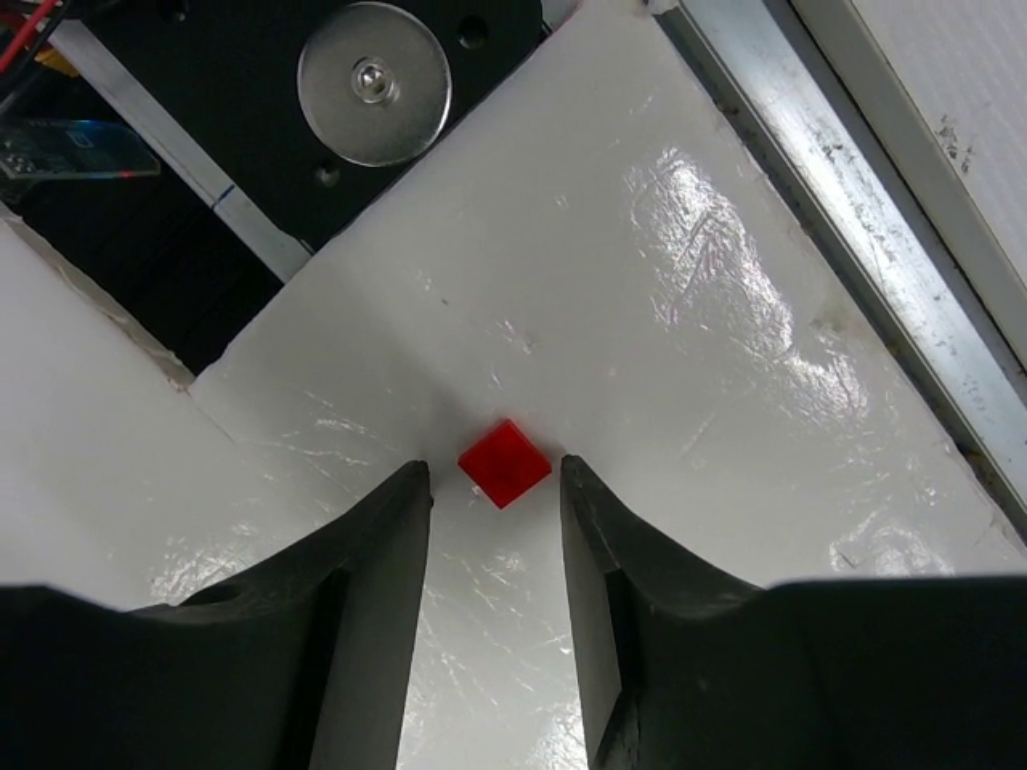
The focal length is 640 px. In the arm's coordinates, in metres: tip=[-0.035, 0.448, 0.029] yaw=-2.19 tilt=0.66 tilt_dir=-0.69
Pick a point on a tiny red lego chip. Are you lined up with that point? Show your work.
Tiny red lego chip: pixel (506, 462)
Going straight down, the gripper lands at: (494, 468)
Gap right in the image ~ 0.003 m
Gap up in the image ~ 0.001 m
Image right, in the arm's axes = (cos(yaw), sin(yaw)) = (cos(-2.19), sin(-2.19)) = (-0.580, -0.814)
Image up, in the arm's axes = (-sin(yaw), cos(yaw)) = (0.814, -0.580)
Move = gap right * image right + gap up * image up = 0.003 * (-0.580, -0.814) + 0.001 * (0.814, -0.580) = (-0.001, -0.003) m
Goal = tip + move = (-0.035, 0.448) + (-0.001, -0.003) = (-0.036, 0.445) m
Length of the move = sqrt((-0.001)**2 + (-0.003)**2) = 0.003 m
Lined up (within 0.02 m)? 0.003 < 0.02, so yes
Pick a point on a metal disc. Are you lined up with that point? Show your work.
Metal disc: pixel (374, 60)
Going straight down, the gripper lands at: (494, 468)
Gap right in the image ~ -0.022 m
Gap up in the image ~ 0.088 m
Image right, in the arm's axes = (cos(yaw), sin(yaw)) = (cos(-2.19), sin(-2.19)) = (-0.580, -0.814)
Image up, in the arm's axes = (-sin(yaw), cos(yaw)) = (0.814, -0.580)
Move = gap right * image right + gap up * image up = -0.022 * (-0.580, -0.814) + 0.088 * (0.814, -0.580) = (0.084, -0.033) m
Goal = tip + move = (-0.035, 0.448) + (0.084, -0.033) = (0.049, 0.415) m
Length of the move = sqrt(0.084**2 + (-0.033)**2) = 0.090 m
Lined up (within 0.02 m)? 0.090 >= 0.02, so no
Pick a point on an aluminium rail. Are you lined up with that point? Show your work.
Aluminium rail: pixel (836, 145)
Going straight down, the gripper lands at: (494, 468)
Gap right in the image ~ 0.087 m
Gap up in the image ~ 0.076 m
Image right, in the arm's axes = (cos(yaw), sin(yaw)) = (cos(-2.19), sin(-2.19)) = (-0.580, -0.814)
Image up, in the arm's axes = (-sin(yaw), cos(yaw)) = (0.814, -0.580)
Move = gap right * image right + gap up * image up = 0.087 * (-0.580, -0.814) + 0.076 * (0.814, -0.580) = (0.011, -0.115) m
Goal = tip + move = (-0.035, 0.448) + (0.011, -0.115) = (-0.024, 0.333) m
Length of the move = sqrt(0.011**2 + (-0.115)**2) = 0.116 m
Lined up (within 0.02 m)? 0.116 >= 0.02, so no
